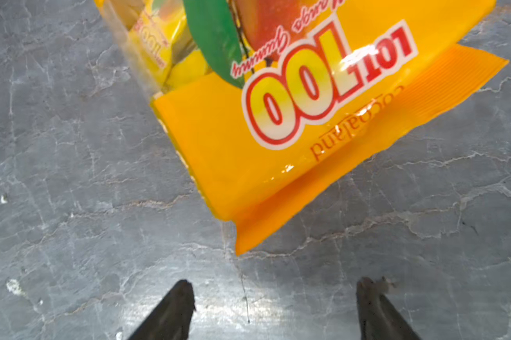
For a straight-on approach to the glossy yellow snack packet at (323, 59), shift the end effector 2.1 cm to the right and 6.9 cm up.
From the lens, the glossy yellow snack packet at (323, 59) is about 10.2 cm away.
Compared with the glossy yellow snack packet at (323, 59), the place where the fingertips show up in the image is lower.
